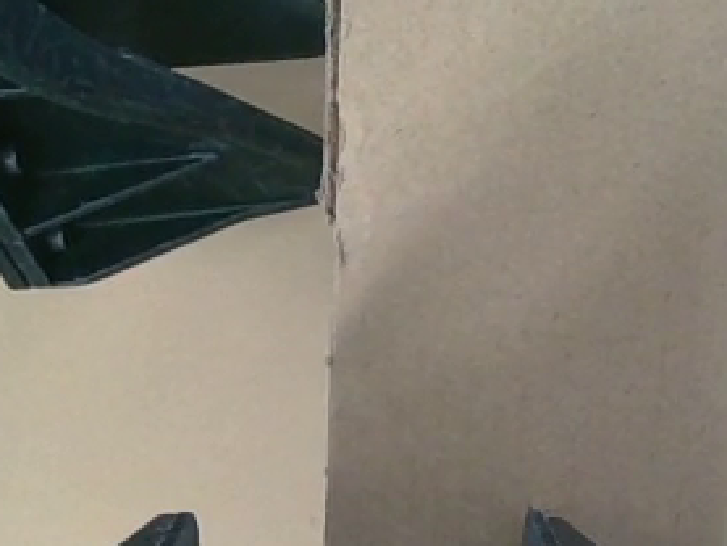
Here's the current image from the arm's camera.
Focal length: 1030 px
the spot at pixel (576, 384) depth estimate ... 5.8 inches
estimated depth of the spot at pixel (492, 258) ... 5.8 inches
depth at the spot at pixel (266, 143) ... 9.4 inches
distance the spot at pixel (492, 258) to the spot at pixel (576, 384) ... 0.9 inches
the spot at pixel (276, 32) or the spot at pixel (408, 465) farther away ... The spot at pixel (276, 32)
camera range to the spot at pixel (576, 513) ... 5.8 inches
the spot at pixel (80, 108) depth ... 8.3 inches
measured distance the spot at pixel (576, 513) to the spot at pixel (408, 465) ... 1.0 inches
